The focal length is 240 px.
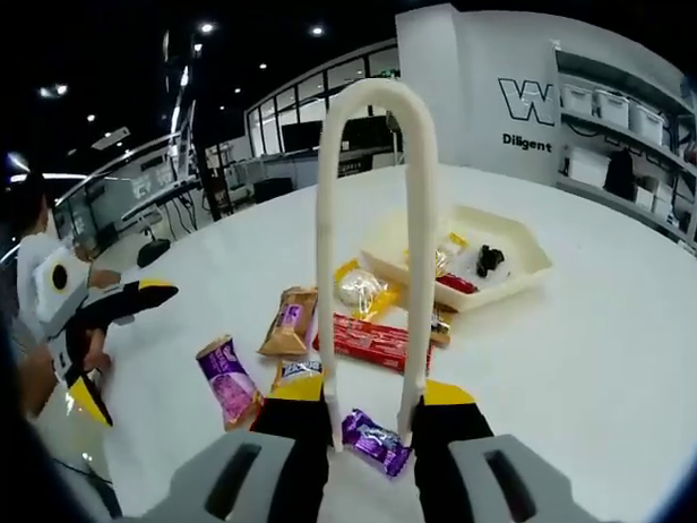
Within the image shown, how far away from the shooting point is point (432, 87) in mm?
1839

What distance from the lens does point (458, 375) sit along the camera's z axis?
0.137m

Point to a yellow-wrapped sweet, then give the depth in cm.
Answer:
[360,289], 21.0 cm

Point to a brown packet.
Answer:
(286, 322)

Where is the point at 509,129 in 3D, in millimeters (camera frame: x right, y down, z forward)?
(1560, -1344, 1704)

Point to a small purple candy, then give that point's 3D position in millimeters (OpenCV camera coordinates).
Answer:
(377, 442), at (13, 96, 100)

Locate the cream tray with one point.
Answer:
(524, 251)

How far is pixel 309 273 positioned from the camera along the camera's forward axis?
0.901 feet

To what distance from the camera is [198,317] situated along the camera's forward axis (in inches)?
8.82

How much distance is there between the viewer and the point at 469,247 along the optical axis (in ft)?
0.796

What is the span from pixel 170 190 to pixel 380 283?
0.703 meters

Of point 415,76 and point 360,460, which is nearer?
point 360,460

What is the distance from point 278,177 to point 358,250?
101.57 inches

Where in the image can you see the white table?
(603,361)

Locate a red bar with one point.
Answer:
(371, 342)

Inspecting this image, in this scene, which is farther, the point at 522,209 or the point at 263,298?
the point at 522,209

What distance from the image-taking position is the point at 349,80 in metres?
3.101

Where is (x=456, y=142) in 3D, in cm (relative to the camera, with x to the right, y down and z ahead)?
(105.7, -121.7, 200.9)

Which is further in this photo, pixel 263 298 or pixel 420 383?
pixel 263 298

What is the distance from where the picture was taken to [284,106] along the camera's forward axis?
14.175 ft

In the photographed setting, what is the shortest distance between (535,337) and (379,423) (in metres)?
0.144

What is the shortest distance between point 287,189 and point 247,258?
230.6 centimetres

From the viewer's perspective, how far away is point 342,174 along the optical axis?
84.48 inches
